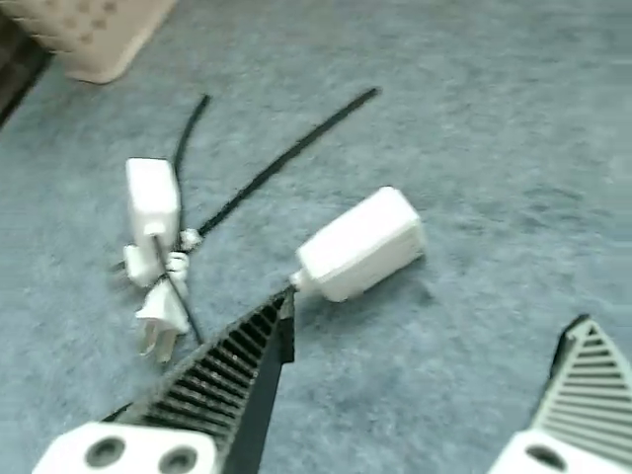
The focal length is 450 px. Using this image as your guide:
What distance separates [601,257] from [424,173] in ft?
0.256

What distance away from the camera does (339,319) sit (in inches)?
7.30

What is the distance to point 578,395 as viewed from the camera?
77mm

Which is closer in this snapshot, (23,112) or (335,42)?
(335,42)

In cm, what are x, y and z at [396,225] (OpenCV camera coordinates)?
(3.2, -0.3, 16.5)

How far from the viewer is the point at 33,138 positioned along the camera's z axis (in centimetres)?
32.2

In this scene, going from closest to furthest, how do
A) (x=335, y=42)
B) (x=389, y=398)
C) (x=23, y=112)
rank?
(x=389, y=398), (x=335, y=42), (x=23, y=112)

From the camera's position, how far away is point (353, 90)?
0.249 m

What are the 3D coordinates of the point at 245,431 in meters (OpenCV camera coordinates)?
(-0.012, 0.039, 0.089)

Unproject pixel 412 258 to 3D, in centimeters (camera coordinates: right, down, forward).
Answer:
(4.3, 1.0, 18.4)

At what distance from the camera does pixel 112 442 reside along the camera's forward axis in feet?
0.243

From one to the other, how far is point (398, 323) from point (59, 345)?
0.561ft

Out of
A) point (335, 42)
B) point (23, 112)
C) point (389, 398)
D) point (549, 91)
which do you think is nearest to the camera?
point (389, 398)

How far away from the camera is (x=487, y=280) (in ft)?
0.575

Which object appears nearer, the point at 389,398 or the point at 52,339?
the point at 389,398

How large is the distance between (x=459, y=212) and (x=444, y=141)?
0.040 meters

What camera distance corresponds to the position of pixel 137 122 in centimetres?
29.4

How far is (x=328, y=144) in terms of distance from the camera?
0.235m

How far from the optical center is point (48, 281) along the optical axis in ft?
0.829

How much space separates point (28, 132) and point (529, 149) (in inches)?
12.98

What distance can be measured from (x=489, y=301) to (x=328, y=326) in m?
0.063

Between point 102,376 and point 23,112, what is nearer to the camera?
point 102,376
